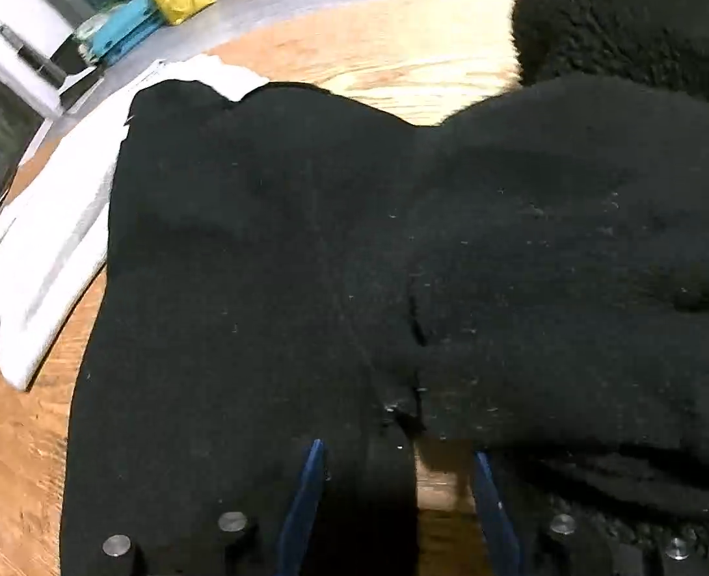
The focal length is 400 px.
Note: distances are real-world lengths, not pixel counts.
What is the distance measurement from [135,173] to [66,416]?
186 millimetres

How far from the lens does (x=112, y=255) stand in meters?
0.22

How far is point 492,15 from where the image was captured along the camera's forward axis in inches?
11.37

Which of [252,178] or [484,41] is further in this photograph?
[484,41]

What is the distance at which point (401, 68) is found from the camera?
280 mm

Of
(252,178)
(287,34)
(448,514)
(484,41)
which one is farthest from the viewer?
(287,34)

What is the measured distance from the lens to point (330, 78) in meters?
0.30

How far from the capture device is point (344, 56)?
0.31 metres

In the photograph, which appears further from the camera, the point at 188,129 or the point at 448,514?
the point at 188,129

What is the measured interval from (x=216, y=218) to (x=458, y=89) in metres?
0.18

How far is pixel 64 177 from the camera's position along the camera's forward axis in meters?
0.30

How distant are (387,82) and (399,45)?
0.06 metres

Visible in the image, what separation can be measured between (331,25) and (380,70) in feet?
0.39

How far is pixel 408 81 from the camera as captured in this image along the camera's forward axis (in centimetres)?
27.0

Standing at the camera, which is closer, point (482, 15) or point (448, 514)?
point (448, 514)

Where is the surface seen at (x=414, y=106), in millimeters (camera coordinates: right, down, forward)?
(38, -127, 256)

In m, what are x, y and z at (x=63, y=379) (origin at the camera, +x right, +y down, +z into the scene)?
(-0.235, 0.064, 0.252)

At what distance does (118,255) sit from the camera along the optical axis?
221mm

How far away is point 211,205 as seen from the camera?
0.675 feet

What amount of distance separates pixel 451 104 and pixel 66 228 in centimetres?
33.4

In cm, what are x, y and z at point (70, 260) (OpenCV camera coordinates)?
(-25.2, -3.3, 29.0)

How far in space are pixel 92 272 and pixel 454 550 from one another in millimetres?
319

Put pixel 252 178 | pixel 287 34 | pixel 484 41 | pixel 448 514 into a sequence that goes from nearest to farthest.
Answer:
pixel 448 514 → pixel 252 178 → pixel 484 41 → pixel 287 34
